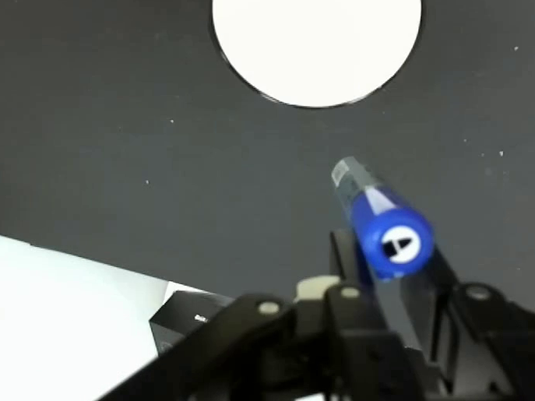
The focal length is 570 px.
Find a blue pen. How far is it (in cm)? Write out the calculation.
Position in the image: (394, 233)
Endpoints: (352, 227), (406, 203)
Span in the image = √((406 − 352)² + (227 − 203)²) = 59 px
Real span ≈ 1.6 cm
Distance from the camera = focal length × real span / span in the image = 570 × 1.6 / 59 = 15.5 cm
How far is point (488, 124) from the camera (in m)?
0.392
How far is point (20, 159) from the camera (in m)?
0.451
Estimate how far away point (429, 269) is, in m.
0.142
